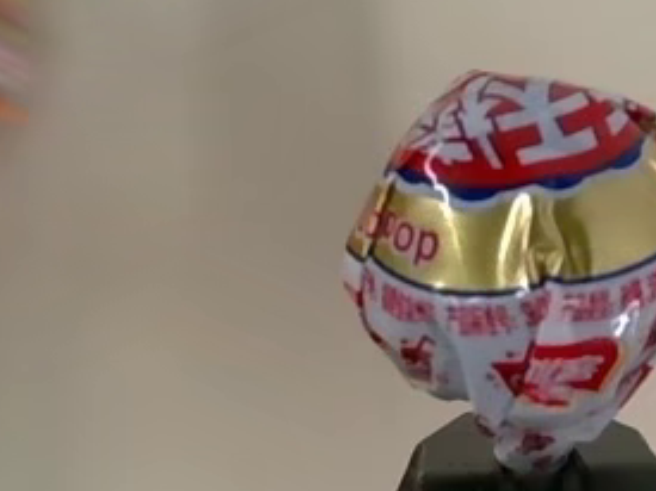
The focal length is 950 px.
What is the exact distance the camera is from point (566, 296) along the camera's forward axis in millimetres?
69

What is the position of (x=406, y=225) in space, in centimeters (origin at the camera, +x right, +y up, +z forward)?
(0.6, 0.2, 7.4)

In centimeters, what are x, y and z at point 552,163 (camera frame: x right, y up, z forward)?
(1.7, 0.7, 7.4)

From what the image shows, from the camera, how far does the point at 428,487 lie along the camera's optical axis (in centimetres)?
7.5

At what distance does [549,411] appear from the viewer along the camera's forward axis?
0.073 meters

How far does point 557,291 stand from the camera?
0.227ft

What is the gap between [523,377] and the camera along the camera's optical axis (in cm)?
7.1

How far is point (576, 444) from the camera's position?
76 mm

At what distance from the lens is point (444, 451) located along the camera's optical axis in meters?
0.080

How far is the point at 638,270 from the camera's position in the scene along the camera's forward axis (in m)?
0.071

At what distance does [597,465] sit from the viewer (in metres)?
0.076
